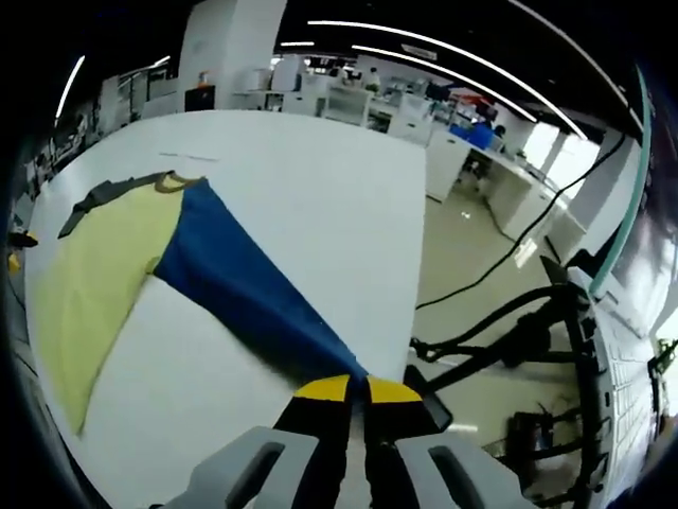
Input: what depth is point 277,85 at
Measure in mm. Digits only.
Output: 1771
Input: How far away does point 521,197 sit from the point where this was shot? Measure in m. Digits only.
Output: 1.847
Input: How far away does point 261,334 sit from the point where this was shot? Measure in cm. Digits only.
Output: 16.4
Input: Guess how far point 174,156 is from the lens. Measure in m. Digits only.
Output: 0.396
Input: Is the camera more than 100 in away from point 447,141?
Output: no
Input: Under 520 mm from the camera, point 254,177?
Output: yes
